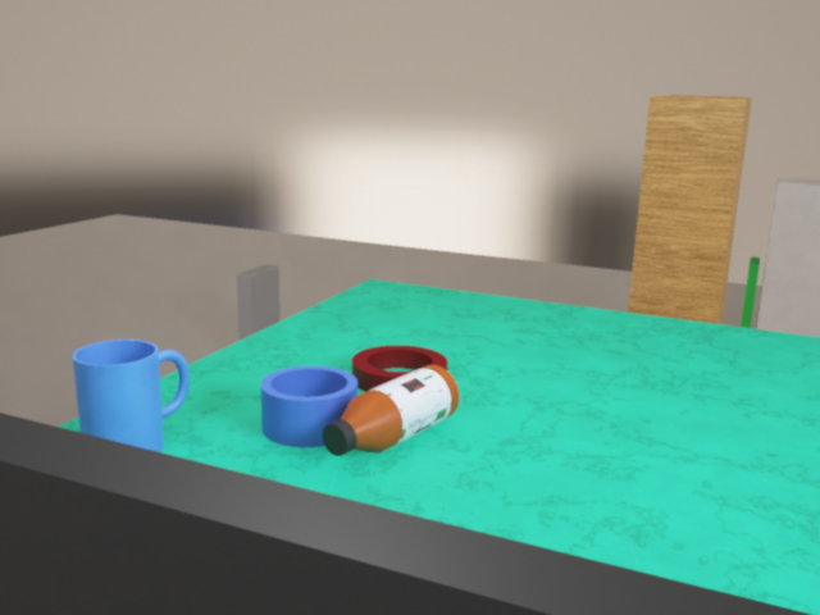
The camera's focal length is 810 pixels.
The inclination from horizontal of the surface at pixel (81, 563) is 90 deg.
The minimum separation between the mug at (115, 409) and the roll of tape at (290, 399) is 2.8 inches.
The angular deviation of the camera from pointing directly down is 74 deg.
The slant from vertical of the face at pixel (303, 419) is 0 deg.
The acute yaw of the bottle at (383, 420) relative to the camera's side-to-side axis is 52 deg.
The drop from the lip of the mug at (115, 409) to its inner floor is 3.7 inches.
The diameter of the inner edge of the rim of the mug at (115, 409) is 2.7 inches.
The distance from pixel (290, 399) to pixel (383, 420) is 3.7 inches.
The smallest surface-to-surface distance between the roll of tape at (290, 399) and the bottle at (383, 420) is 0.2 inches.
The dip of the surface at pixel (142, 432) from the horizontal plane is 89 deg.
